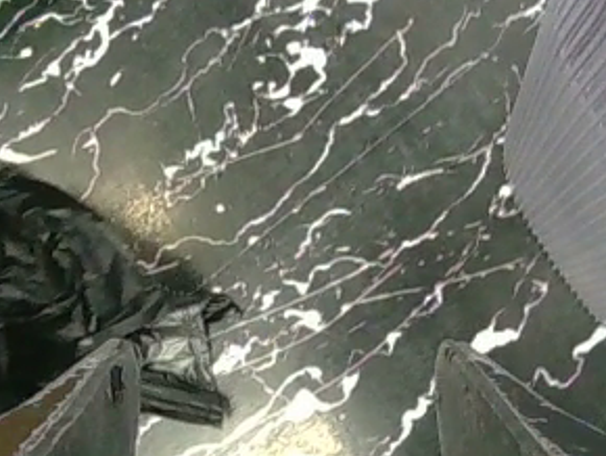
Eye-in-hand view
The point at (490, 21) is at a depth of 48.1 cm.
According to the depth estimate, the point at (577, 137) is 28.7 cm from the camera.
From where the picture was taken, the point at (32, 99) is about 49.7 cm away.
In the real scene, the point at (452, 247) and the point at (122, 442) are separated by 35.2 cm, point to point.
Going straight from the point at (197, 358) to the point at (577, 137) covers 25.9 cm.
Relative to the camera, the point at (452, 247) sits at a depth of 46.2 cm.
